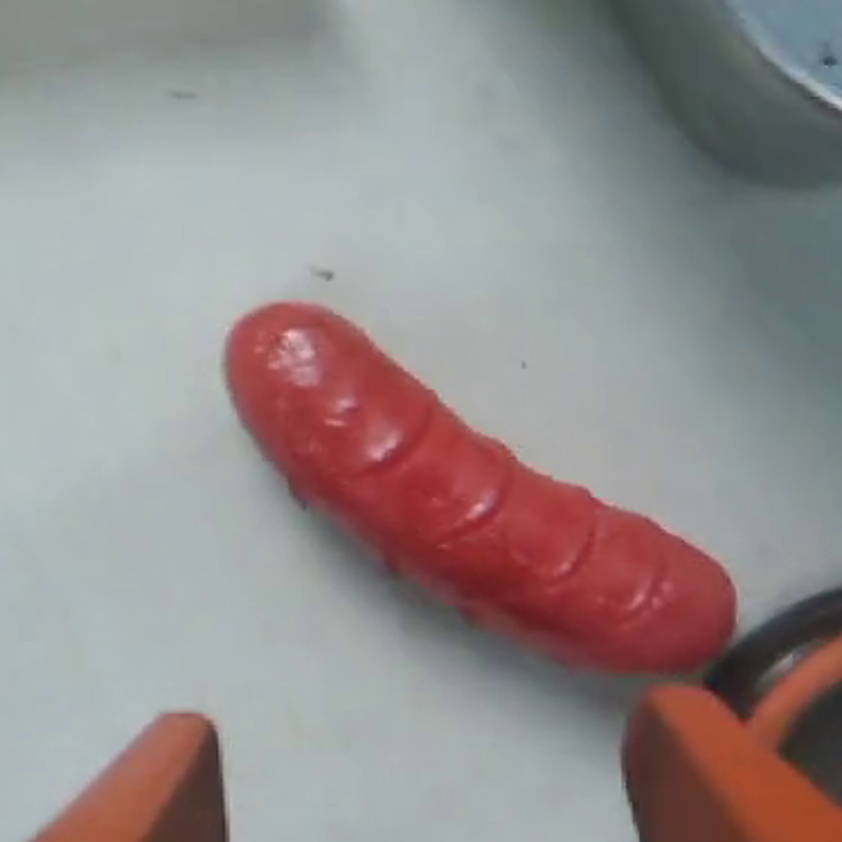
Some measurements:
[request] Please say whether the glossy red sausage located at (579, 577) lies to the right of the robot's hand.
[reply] yes
